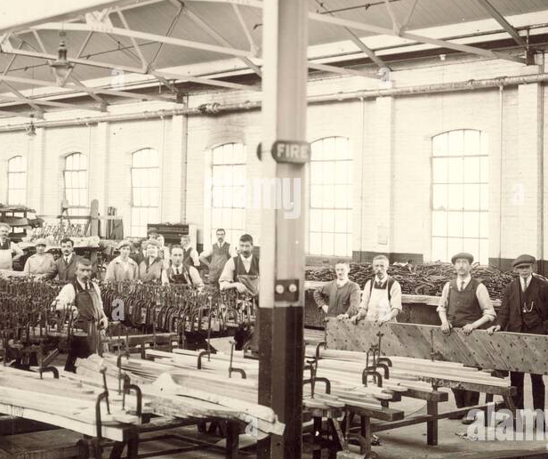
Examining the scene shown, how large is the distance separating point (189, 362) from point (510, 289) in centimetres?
358

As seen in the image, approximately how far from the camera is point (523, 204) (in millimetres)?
14810

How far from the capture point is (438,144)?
16.3m

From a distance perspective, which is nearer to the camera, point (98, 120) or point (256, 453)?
point (256, 453)

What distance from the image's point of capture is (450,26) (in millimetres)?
14780

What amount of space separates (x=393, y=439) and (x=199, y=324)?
3.07m

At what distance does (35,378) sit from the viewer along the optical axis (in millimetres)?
6777

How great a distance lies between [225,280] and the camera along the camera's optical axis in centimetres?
1182

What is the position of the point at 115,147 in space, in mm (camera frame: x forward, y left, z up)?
(22407, 4136, 2140)

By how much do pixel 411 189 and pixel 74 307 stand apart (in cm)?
881

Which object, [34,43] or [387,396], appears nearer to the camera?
[387,396]

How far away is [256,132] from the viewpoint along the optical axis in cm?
1914

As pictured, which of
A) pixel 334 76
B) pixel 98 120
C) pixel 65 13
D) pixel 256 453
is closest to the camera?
pixel 256 453

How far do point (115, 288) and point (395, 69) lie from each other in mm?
7227

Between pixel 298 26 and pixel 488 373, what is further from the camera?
pixel 488 373

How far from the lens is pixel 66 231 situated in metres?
20.5

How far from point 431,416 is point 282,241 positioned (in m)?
2.79

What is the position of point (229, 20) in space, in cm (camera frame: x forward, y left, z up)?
(1613, 84, 390)

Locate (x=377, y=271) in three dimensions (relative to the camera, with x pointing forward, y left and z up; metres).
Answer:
(10.07, -1.20, -0.49)

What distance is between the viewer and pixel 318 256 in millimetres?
18087

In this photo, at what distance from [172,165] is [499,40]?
8.92 metres

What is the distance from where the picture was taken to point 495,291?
45.4 ft

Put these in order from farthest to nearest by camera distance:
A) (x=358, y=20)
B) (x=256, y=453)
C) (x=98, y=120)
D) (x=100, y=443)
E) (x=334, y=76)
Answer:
(x=98, y=120)
(x=334, y=76)
(x=358, y=20)
(x=256, y=453)
(x=100, y=443)
